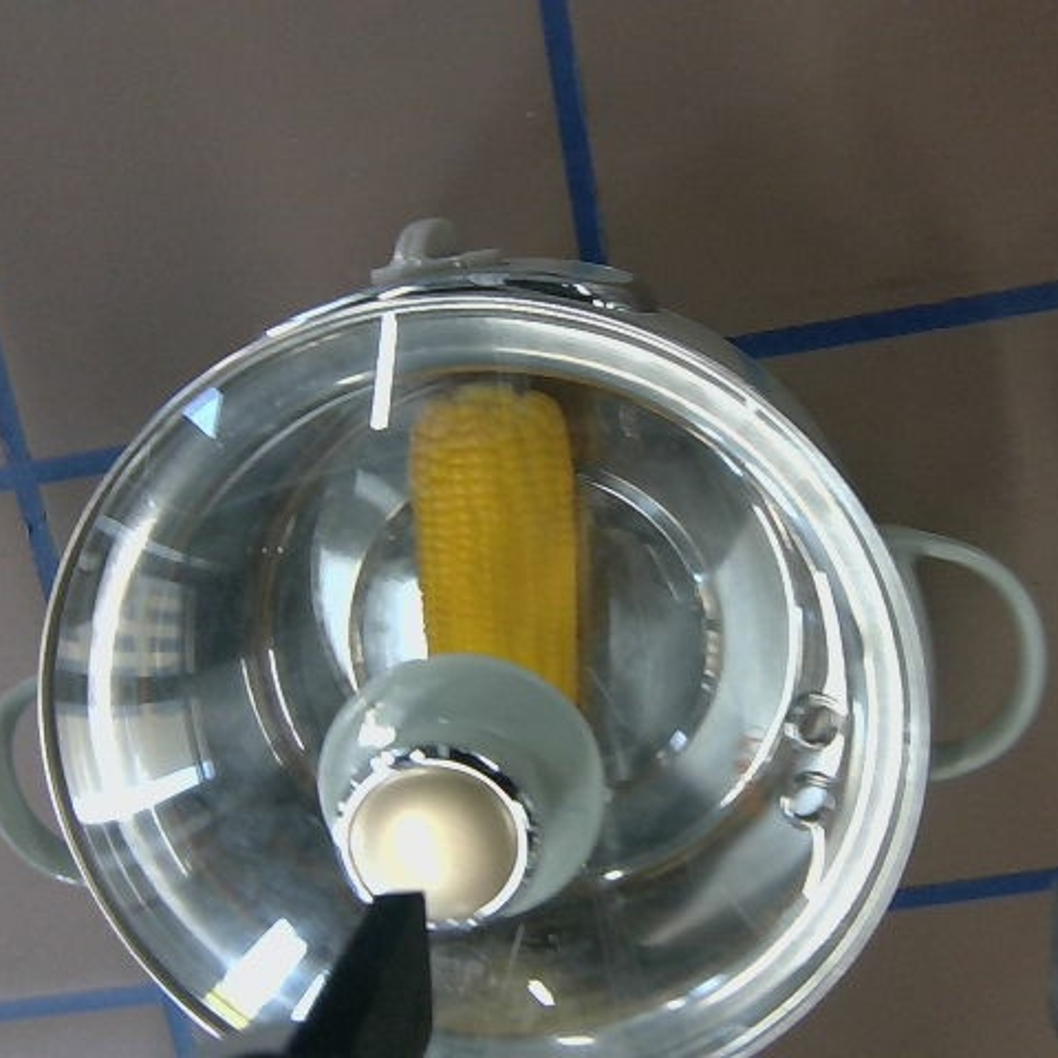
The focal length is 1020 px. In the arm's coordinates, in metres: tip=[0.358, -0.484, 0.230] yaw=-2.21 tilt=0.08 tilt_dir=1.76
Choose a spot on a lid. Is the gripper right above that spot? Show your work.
Lid: at (545, 483)
Spot straight below the gripper: (722, 625)
Offset right in the picture ≈ -0.051 m
Offset up in the picture ≈ 0.050 m
Picture right, in the arm's axes = (cos(yaw), sin(yaw)) = (cos(-2.21), sin(-2.21)) = (-0.597, -0.803)
Picture up, in the arm's axes = (-sin(yaw), cos(yaw)) = (0.803, -0.597)
Move = offset right × picture right + offset up × picture up = -0.051 × (-0.597, -0.803) + 0.050 × (0.803, -0.597) = (0.071, 0.011) m
New position = tip + move = (0.358, -0.484) + (0.071, 0.011) = (0.429, -0.473) m
Distance to move = √(0.071² + 0.011²) = 0.072 m
Lined up (within 0.02 m)? 0.072 ≥ 0.02, so no
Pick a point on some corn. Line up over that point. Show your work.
Corn: at (490, 450)
Spot straight below the gripper: (722, 625)
Offset right in the picture ≈ -0.066 m
Offset up in the picture ≈ 0.060 m
Picture right, in the arm's axes = (cos(yaw), sin(yaw)) = (cos(-2.21), sin(-2.21)) = (-0.597, -0.803)
Picture up, in the arm's axes = (-sin(yaw), cos(yaw)) = (0.803, -0.597)
Move = offset right × picture right + offset up × picture up = -0.066 × (-0.597, -0.803) + 0.060 × (0.803, -0.597) = (0.088, 0.017) m
New position = tip + move = (0.358, -0.484) + (0.088, 0.017) = (0.446, -0.467) m
Distance to move = √(0.088² + 0.017²) = 0.090 m
Lined up to begin with (within 0.02 m)? 0.090 ≥ 0.02, so no
